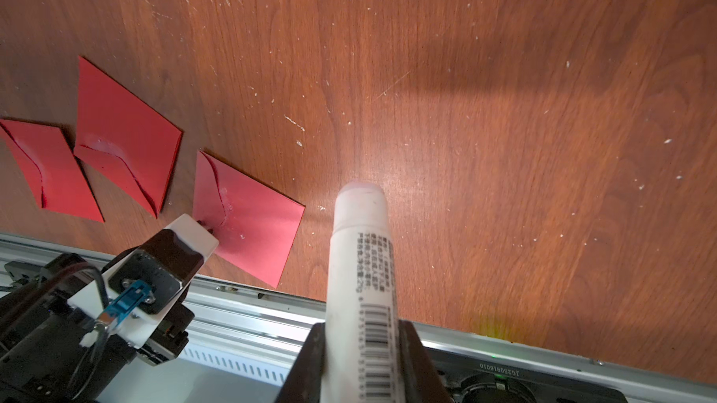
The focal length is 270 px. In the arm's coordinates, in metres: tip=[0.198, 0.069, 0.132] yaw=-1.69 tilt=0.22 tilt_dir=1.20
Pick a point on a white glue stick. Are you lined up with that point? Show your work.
White glue stick: pixel (361, 380)
Where the gripper would land: (401, 192)
Error right in the image: about 0.003 m
Error up in the image: about 0.016 m, ignoring height (the point only appears below the landing spot because of the viewpoint)
Image right, in the arm's axes = (cos(yaw), sin(yaw)) = (cos(-1.69), sin(-1.69)) = (-0.119, -0.993)
Image up, in the arm's axes = (-sin(yaw), cos(yaw)) = (0.993, -0.119)
Move = error right * image right + error up * image up = 0.003 * (-0.119, -0.993) + 0.016 * (0.993, -0.119) = (0.016, -0.005) m
Goal = tip + move = (0.198, 0.069) + (0.016, -0.005) = (0.214, 0.064) m
Distance to move = sqrt(0.016^2 + (-0.005)^2) = 0.017 m
Lined up (within 0.02 m)? 0.017 < 0.02, so yes
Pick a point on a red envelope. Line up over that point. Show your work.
Red envelope: pixel (251, 217)
Where the gripper would land: (401, 192)
Error right in the image: about -0.140 m
Error up in the image: about -0.041 m
Image right, in the arm's axes = (cos(yaw), sin(yaw)) = (cos(-1.69), sin(-1.69)) = (-0.119, -0.993)
Image up, in the arm's axes = (-sin(yaw), cos(yaw)) = (0.993, -0.119)
Move = error right * image right + error up * image up = -0.140 * (-0.119, -0.993) + (-0.041) * (0.993, -0.119) = (-0.024, 0.144) m
Goal = tip + move = (0.198, 0.069) + (-0.024, 0.144) = (0.174, 0.213) m
Distance to move = sqrt((-0.024)^2 + 0.144^2) = 0.146 m
Already lined up (within 0.02 m)? 0.146 >= 0.02, so no
